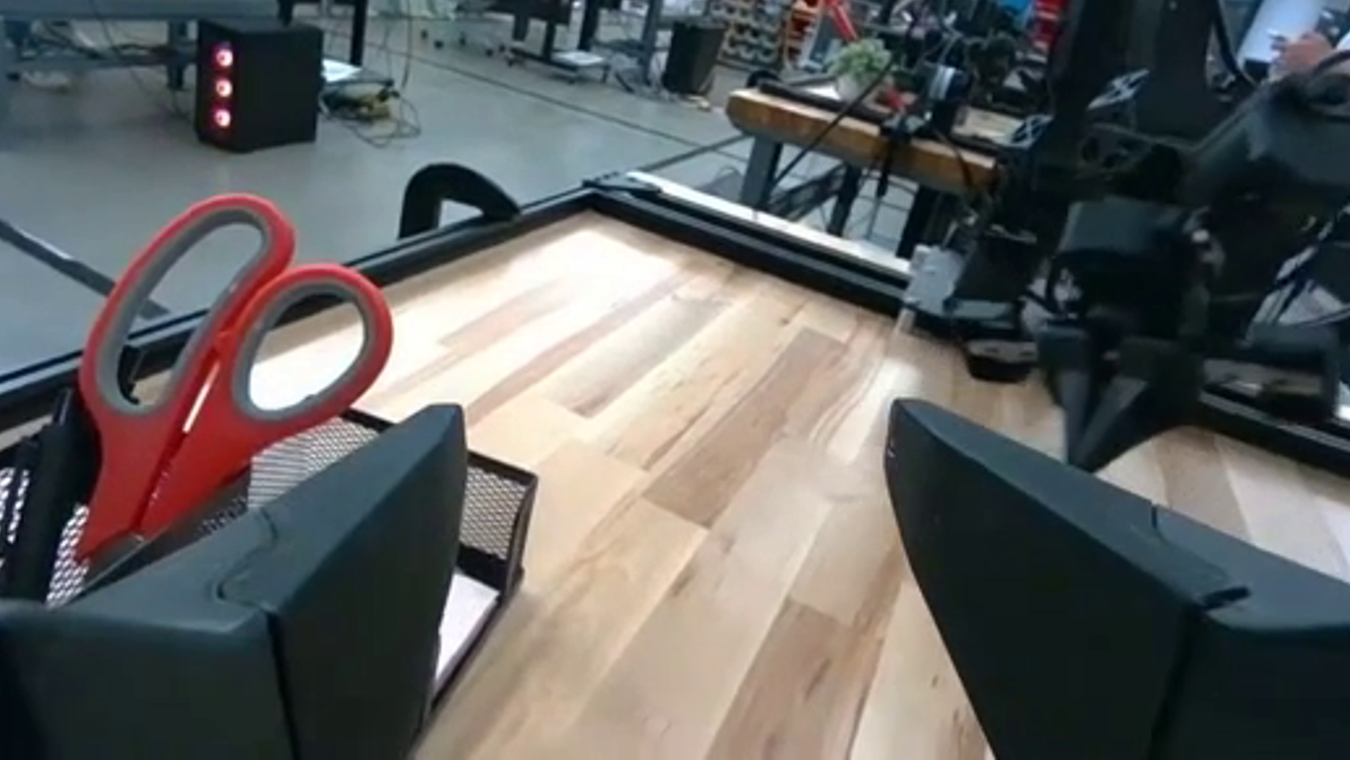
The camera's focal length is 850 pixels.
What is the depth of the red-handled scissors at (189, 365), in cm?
24.2
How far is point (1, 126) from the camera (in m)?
3.089
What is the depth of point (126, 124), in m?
3.557
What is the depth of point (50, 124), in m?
3.356
